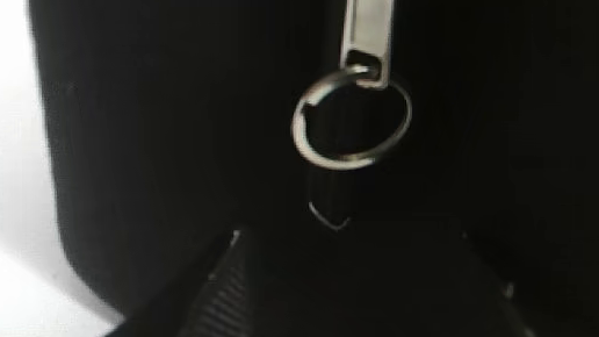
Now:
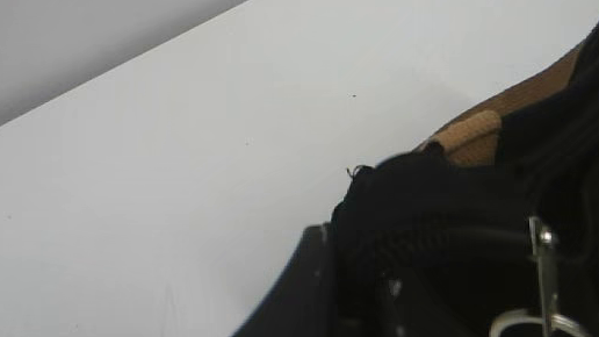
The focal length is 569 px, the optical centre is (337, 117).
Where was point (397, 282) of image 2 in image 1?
on the gripper
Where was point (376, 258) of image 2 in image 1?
on the gripper
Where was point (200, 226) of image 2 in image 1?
out of view
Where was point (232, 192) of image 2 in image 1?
out of view
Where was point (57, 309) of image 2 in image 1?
out of view
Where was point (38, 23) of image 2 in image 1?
out of view
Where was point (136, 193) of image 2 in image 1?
out of view
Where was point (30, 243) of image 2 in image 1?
out of view
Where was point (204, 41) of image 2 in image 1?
out of view
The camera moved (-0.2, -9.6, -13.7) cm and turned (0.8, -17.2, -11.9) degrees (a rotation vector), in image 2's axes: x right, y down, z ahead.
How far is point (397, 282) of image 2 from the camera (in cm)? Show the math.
In image 1: it moves with the camera, so can't triangulate
Estimated depth ≈ 9.2 cm
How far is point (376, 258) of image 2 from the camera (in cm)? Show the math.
In image 1: it moves with the camera, so can't triangulate
Estimated depth ≈ 10.0 cm
